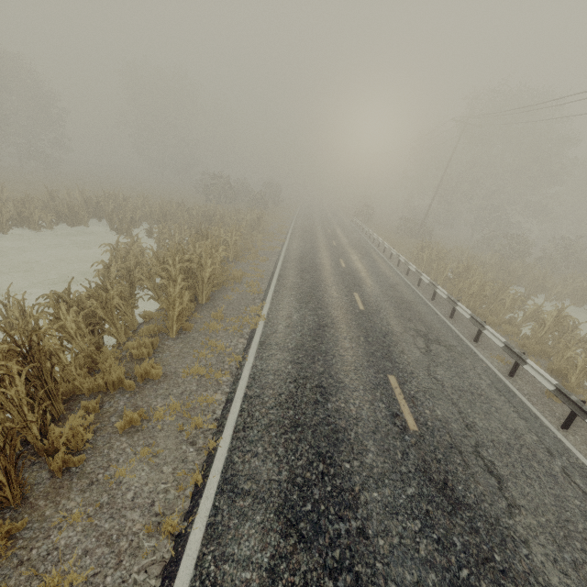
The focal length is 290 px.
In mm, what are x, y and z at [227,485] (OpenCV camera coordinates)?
(-1004, 2900, 4430)

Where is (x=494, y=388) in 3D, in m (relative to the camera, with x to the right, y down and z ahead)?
(5.43, 2.56, 7.91)

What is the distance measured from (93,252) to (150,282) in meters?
8.59

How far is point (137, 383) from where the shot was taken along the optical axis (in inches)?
249

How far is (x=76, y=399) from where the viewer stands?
572 cm

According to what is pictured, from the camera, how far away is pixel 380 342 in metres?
9.11

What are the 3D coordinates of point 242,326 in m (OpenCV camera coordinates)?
(-1.61, 1.03, 9.29)

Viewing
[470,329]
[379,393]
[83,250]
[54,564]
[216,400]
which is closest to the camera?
[54,564]

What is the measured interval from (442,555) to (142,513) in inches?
162

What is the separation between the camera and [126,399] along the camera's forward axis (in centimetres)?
588

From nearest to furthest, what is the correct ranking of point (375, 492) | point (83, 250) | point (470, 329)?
point (375, 492) → point (470, 329) → point (83, 250)

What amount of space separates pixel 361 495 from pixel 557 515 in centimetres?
325

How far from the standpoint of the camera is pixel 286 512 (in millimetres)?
4160

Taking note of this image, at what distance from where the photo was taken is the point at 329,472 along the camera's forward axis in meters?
4.80

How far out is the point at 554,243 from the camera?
2536cm

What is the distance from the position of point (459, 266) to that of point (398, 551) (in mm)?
14765

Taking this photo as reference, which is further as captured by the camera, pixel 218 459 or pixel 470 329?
pixel 470 329

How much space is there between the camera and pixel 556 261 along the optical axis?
80.2ft

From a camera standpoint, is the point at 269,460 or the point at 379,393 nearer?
the point at 269,460

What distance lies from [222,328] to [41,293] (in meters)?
7.48

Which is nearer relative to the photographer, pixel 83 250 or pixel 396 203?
pixel 83 250

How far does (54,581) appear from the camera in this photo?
10.7 feet
